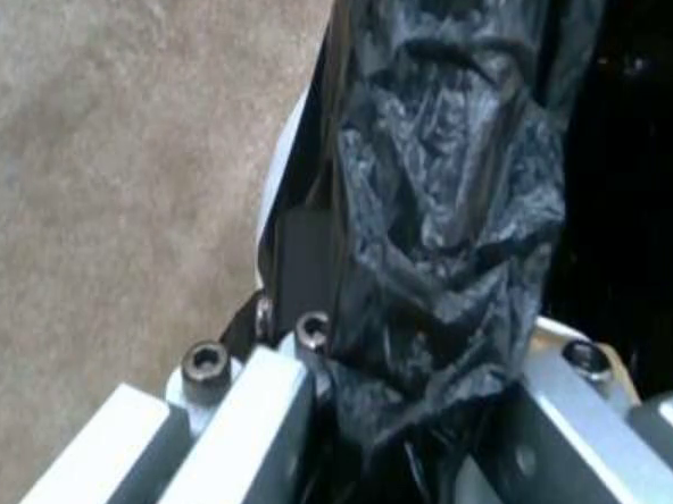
Which is at less depth: the point at [201, 472] or the point at [96, 254]?
Answer:
the point at [201, 472]
What's the camera's distance to the point at [48, 328] (centimeters)?
Answer:
47cm
between the point at [107, 173] and the point at [568, 391] which is further from camera
Answer:
the point at [107, 173]
Work out how far the point at [233, 89] is from the camera's viewpoint. [centimeters]
Answer:
62cm
